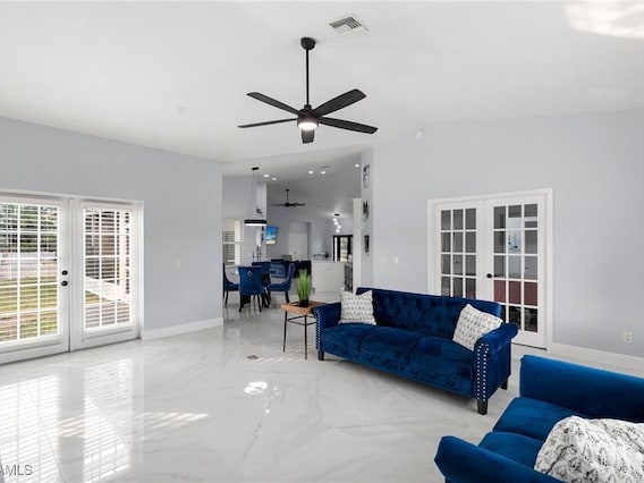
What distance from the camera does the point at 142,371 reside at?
3.93 metres

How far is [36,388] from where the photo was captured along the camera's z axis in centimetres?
345

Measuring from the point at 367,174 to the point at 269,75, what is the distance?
324 centimetres

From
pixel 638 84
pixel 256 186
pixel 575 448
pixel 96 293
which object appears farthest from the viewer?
pixel 256 186

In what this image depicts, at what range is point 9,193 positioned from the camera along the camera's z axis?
409 cm

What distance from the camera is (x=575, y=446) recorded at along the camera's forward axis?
1190mm

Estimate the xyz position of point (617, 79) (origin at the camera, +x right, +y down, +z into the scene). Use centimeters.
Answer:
(265, -145, 334)

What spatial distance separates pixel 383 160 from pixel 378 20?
3.39 m

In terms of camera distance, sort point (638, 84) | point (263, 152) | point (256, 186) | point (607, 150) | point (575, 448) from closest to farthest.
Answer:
point (575, 448), point (638, 84), point (607, 150), point (263, 152), point (256, 186)

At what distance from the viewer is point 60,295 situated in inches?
177

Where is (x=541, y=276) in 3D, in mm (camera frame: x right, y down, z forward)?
(2717, 429, 4591)

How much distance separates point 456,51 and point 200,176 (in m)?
4.20

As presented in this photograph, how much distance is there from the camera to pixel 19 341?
419 centimetres

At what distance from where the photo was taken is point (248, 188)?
371 inches

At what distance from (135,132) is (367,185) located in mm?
3641

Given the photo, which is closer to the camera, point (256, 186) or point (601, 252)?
point (601, 252)

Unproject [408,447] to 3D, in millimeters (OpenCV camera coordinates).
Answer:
(583, 1386, 2480)

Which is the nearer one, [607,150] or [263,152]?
[607,150]

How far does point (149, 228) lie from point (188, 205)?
2.39 feet

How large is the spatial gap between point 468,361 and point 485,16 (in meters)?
2.58

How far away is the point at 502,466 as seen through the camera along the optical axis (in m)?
1.21

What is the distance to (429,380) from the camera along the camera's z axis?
3250 millimetres

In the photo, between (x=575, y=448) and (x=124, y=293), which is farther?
(x=124, y=293)
